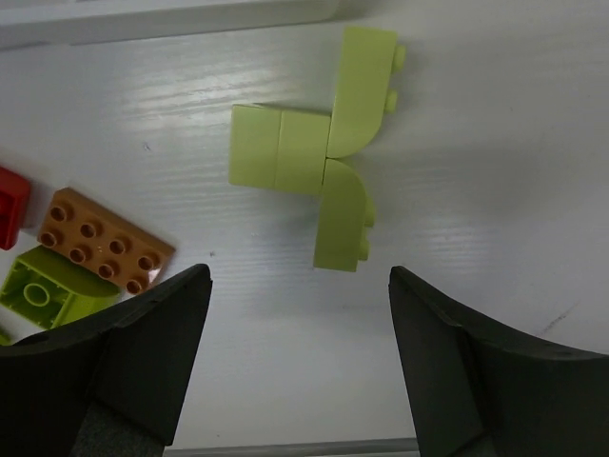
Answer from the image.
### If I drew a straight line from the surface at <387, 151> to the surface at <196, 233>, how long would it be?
~4.1in

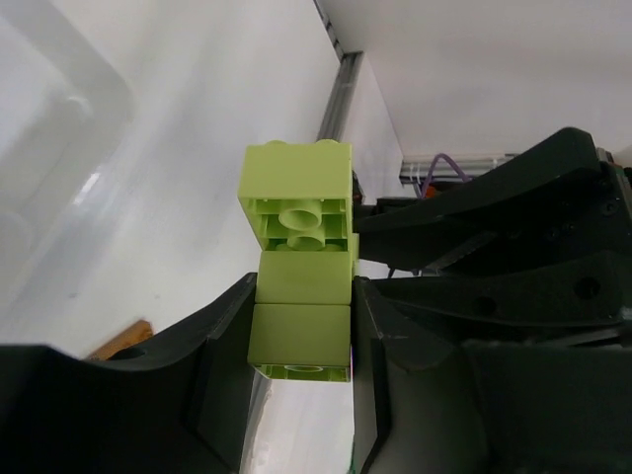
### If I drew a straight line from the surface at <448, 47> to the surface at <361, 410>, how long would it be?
~23.5in

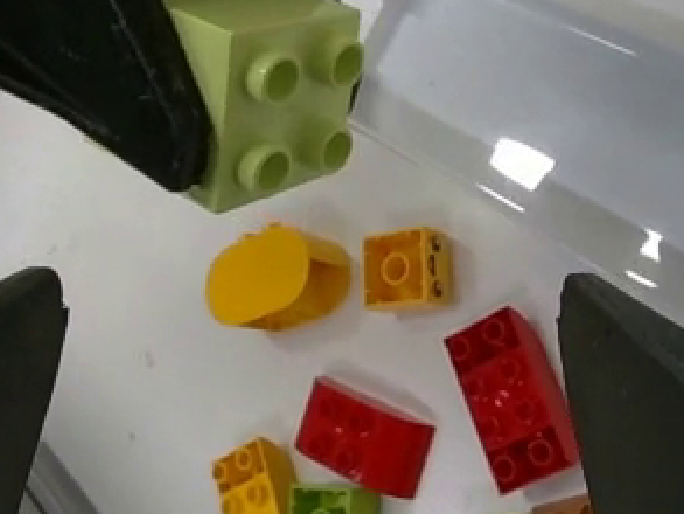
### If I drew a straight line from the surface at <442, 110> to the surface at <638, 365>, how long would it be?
~12.1in

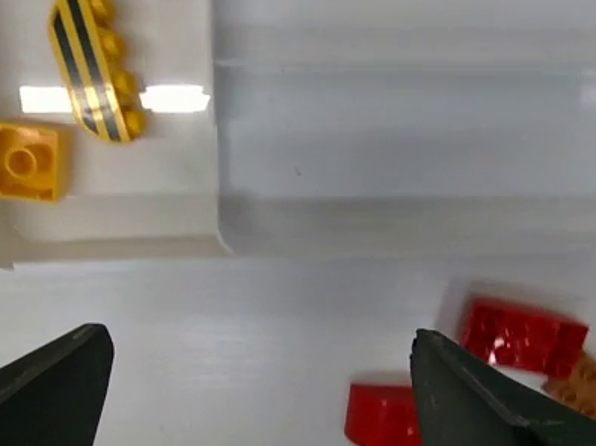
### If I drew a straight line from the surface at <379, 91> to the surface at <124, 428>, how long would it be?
~8.6in

